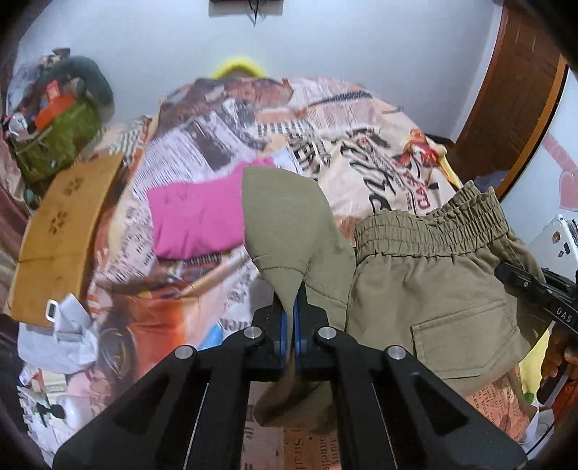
I'd like to know how much farther the bed at (361, 152) is than the spot at (294, 251) from where the camera is. Measure in inches. Digits only. It may not be in the frame, in which case answer missing. 11.5
Depth reading at the spot at (335, 168)? Measure in inches. Digits only. 14.7
Along the viewing direction, how far away is the spot at (139, 162)? Measure in inches. Digits only. 17.7
What's the spatial distance between the newspaper-print bedspread at (224, 145) and the spot at (194, 178)? Measure in inches. Digits only. It may not be in the frame, in which case answer missing. 5.0
